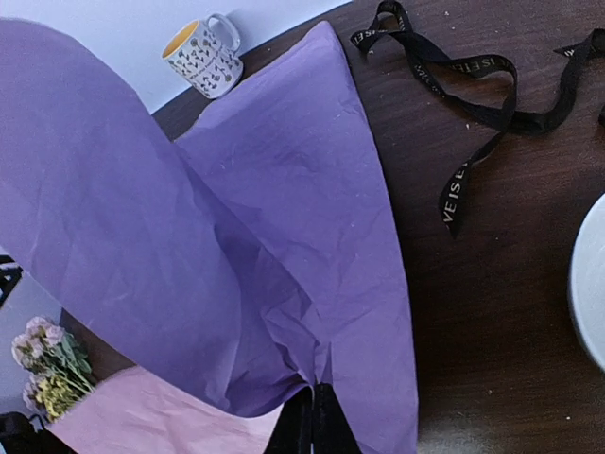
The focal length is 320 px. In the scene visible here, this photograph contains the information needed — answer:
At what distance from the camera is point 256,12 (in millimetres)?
476

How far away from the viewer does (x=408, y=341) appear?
20.9cm

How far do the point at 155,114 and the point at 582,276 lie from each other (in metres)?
0.774

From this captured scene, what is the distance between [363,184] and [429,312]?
0.124m

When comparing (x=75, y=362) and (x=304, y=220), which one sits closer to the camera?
(x=304, y=220)

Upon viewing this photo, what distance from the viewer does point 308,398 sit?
8.2 centimetres

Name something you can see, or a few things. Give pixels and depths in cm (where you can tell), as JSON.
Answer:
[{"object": "ribbon", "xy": [473, 95], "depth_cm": 25.8}, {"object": "flowers", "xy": [47, 364], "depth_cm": 43.7}, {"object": "white dish", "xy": [591, 284]}, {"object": "mug", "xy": [203, 57], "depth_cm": 42.5}, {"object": "paper", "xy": [236, 218]}]

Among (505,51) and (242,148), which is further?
(242,148)

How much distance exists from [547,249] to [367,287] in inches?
5.53

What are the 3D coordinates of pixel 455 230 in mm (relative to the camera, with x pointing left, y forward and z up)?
(-113, 227, -4)

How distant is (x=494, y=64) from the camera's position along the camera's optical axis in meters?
0.241

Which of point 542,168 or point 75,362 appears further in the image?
point 75,362

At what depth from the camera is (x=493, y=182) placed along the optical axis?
0.729ft

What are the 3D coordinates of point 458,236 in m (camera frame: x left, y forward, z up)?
(-0.114, 0.224, -0.009)

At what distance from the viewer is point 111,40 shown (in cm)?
49.9

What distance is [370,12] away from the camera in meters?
0.387

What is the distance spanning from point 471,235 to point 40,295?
0.890 metres

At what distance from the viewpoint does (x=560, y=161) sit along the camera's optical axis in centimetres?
19.5
